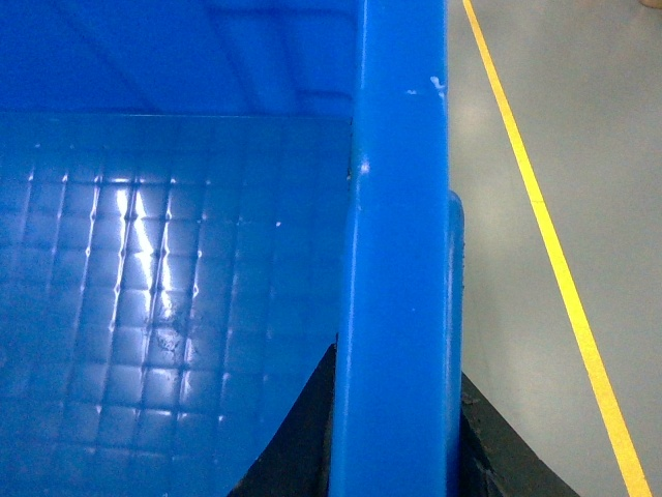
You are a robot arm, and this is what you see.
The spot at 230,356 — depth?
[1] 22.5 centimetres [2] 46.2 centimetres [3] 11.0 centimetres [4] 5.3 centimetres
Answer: 1
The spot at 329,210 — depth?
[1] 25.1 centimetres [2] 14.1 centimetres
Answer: 1
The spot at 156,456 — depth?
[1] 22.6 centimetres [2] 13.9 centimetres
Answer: 1
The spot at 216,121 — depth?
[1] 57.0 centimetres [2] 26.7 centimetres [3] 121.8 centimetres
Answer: 2
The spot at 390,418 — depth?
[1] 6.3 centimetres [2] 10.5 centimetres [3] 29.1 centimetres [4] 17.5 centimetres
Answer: 1
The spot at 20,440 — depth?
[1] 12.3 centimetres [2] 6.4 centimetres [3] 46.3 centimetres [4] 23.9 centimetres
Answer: 4
